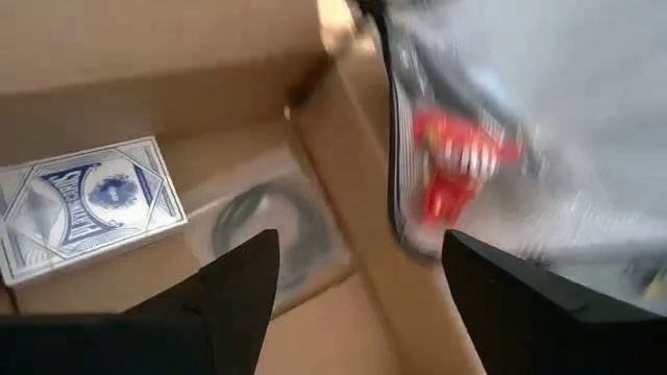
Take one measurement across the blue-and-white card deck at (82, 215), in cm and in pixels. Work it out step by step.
True size ≈ 6.4 cm
Endpoints: (62, 155), (97, 256)
Size in pixels = √((97 − 62)² + (256 − 155)²) = 107 px
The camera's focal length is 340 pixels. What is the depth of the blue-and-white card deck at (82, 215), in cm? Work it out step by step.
Depth = focal length × true size ÷ size in pixels = 340 × 6.4 ÷ 107 = 20.3 cm
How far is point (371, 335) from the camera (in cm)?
27.4
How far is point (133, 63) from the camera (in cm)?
16.8
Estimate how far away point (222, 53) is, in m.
0.190
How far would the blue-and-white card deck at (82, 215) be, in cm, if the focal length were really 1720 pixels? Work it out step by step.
Depth = focal length × true size ÷ size in pixels = 1720 × 6.4 ÷ 107 = 102.9 cm
